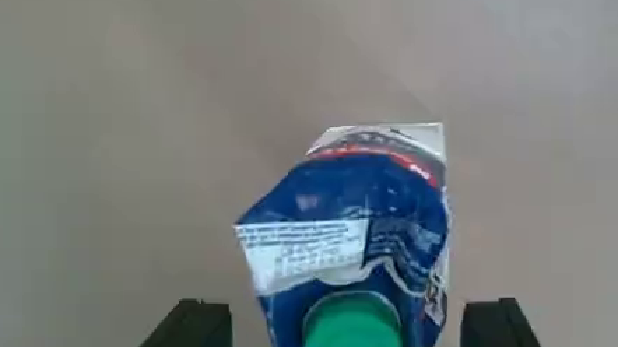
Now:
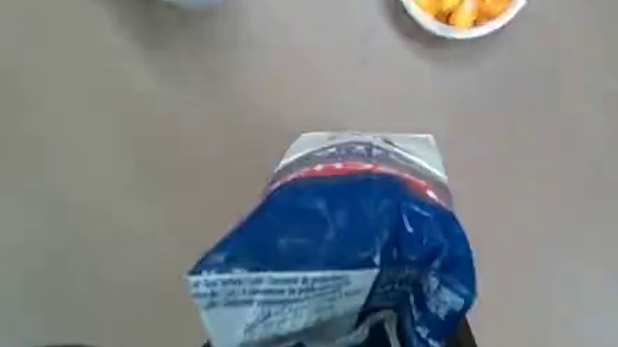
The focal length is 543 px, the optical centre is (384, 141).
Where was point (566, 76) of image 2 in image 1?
out of view
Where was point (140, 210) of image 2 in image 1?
[233, 82]
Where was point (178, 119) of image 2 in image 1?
out of view
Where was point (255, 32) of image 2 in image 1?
out of view
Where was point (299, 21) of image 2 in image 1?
out of view
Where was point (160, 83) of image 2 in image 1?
out of view
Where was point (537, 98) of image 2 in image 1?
out of view
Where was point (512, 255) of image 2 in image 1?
out of view
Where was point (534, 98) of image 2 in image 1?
out of view
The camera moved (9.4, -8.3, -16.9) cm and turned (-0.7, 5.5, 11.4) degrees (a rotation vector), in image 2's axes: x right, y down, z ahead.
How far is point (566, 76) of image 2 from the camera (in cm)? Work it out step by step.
Same point in image 1: out of view, so can't triangulate
Depth ≈ 52.0 cm
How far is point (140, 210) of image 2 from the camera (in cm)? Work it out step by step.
Same point in image 1: (233, 82)
Lens distortion: small
With the camera's turn undone = (233, 82) rotated by (0.7, -5.5, -11.4) degrees = (165, 111)
Disparity in y = 111 - 210 = -99 px
Pixels from centre = 111 - 141 = -30 px
Depth = (focal length × move down - pixels from centre × move ahead) / disparity = (543 × (-8.3) - (-30) × (-16.9)) / (-99) = (-4506.9 - 507) / (-99) = -5013.9 / (-99) = 50.6 cm
